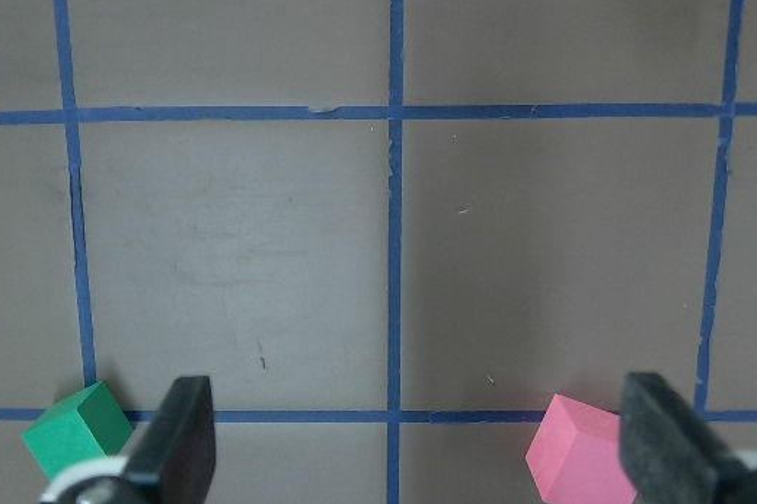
Getting the fingertips onto the green cube at column 85, row 426 requires moving 218 mm to the left, 168 mm down and 289 mm forward.
Aligning the claw with the pink cube at column 574, row 459 in the gripper's own frame takes 125 mm to the right and 185 mm down.
The fingertips would come level with the pink cube at column 574, row 459 after a forward move of 280 mm.
